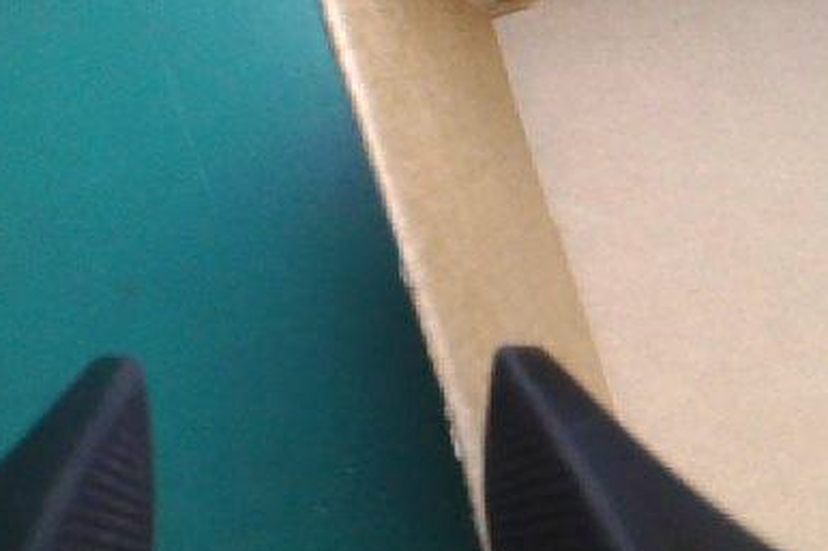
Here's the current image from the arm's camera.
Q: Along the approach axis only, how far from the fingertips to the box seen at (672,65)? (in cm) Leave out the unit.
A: 15.2
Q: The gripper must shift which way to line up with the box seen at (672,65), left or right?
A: right
